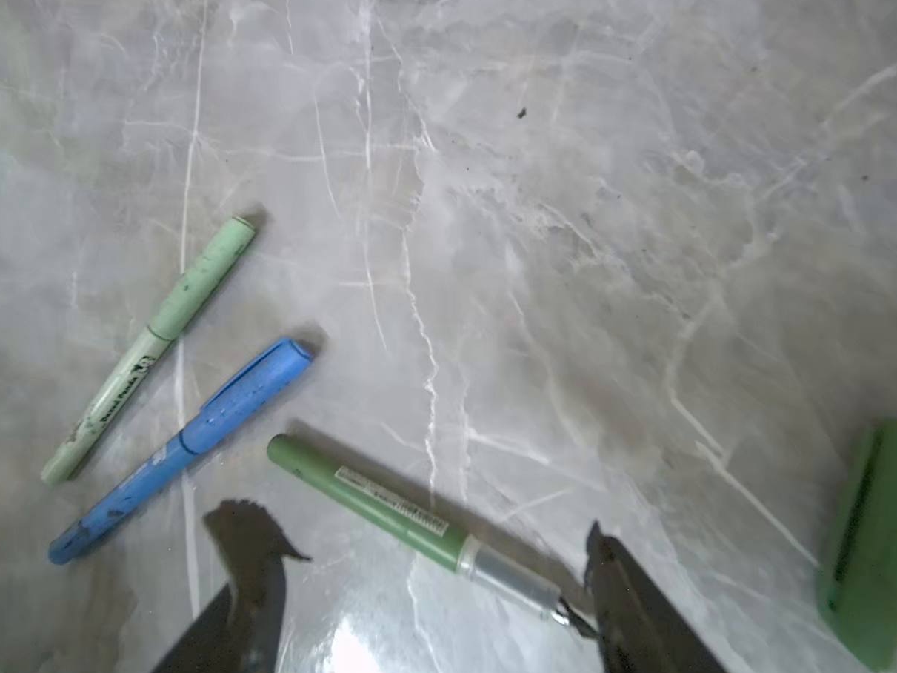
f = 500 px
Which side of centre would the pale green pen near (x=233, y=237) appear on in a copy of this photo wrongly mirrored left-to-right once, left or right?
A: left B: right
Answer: B: right
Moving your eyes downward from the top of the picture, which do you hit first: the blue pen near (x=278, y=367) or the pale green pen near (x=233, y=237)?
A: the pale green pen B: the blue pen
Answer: A: the pale green pen
